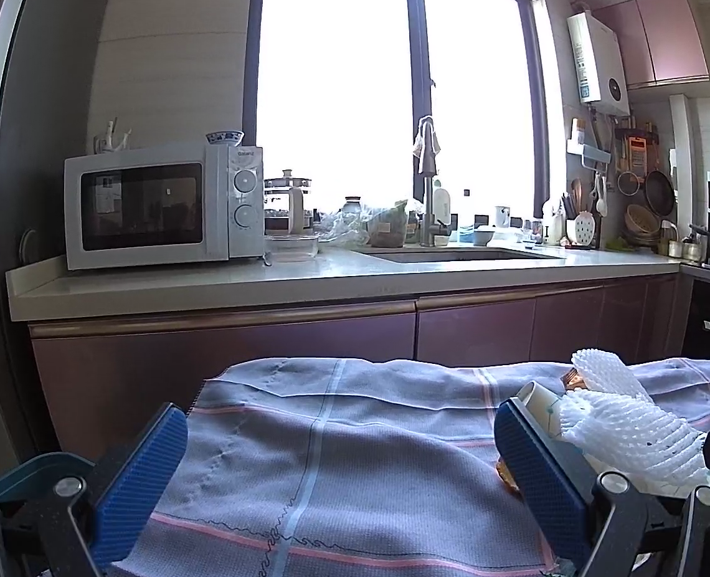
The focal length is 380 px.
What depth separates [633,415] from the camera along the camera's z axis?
0.192m

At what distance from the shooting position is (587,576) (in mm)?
40

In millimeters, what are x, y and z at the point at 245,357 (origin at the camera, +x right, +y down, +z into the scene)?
(-181, 115, 609)

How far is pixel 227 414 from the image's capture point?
12.74 inches

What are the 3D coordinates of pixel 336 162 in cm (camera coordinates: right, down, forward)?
(-6.3, -45.2, 132.0)

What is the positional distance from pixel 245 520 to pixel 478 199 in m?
1.382

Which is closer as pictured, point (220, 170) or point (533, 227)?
point (220, 170)

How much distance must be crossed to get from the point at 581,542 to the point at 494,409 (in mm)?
322

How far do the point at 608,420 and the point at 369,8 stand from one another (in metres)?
1.614

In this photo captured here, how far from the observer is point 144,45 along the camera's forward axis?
89.1 centimetres

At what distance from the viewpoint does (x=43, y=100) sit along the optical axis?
1.785 feet

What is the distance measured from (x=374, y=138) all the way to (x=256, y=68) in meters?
0.504

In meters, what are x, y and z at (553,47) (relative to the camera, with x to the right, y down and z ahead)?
(1.006, -1.211, 1.448)

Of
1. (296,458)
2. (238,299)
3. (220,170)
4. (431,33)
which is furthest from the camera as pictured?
(431,33)

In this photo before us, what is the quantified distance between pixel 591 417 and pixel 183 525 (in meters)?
0.264

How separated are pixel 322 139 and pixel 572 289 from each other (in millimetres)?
952

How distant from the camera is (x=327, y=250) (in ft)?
3.372

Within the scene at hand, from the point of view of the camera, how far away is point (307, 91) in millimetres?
1241

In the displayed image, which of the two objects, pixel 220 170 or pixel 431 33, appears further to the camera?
pixel 431 33

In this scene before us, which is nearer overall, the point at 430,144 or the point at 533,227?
the point at 430,144

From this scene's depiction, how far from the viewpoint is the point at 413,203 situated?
119.7 cm

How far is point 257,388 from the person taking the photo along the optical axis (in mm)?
372

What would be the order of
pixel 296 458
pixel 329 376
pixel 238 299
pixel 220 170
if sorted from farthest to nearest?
1. pixel 220 170
2. pixel 238 299
3. pixel 329 376
4. pixel 296 458
